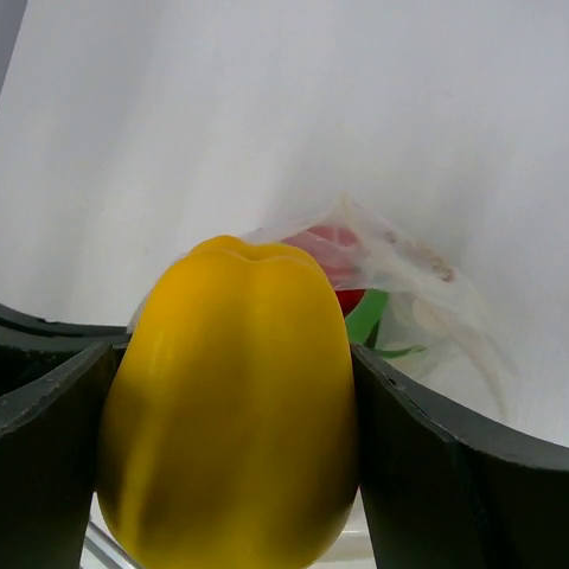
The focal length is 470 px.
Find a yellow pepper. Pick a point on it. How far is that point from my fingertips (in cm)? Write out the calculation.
Where the fingertips would meet: pixel (228, 351), depth ~ 14.9 cm
Yellow pepper: pixel (229, 438), depth ~ 10.3 cm
Ahead = object depth - fingertip depth = 10.3 - 14.9 = -4.6 cm
Right of the fingertips ~ 0.1 cm
Down from the fingertips ~ 1.3 cm
Straight-line distance = sqrt(ahead**2 + right**2 + down**2) = sqrt((-4.6)**2 + 0.1**2 + 1.3**2) = 4.8 cm
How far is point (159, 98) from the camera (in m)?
0.480
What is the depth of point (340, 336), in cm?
12.0
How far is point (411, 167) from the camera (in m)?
0.341
